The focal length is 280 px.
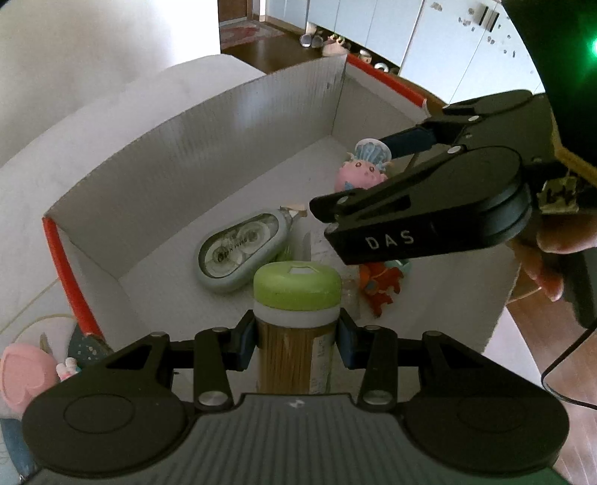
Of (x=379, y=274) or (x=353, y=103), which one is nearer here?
(x=379, y=274)

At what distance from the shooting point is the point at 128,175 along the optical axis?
155 mm

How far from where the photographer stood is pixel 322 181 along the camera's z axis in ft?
0.89

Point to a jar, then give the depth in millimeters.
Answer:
(295, 328), 108 millimeters

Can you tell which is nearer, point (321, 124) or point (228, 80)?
point (321, 124)

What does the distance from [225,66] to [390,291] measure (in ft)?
1.27

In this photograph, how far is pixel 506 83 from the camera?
1.00 meters

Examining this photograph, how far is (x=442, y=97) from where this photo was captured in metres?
1.40

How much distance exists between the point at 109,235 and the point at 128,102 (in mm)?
263

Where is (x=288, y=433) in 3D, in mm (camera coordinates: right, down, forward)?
(-2, 39, 47)

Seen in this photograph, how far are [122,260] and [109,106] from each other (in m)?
0.28

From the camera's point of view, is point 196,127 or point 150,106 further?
point 150,106

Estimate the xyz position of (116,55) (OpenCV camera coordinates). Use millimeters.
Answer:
(-623, -645, 644)

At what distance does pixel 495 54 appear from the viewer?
94.2 cm

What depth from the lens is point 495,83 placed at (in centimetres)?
105.7

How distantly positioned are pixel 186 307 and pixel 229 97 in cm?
16.1

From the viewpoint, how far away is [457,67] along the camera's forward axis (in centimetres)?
118.3

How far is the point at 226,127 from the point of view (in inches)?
7.63
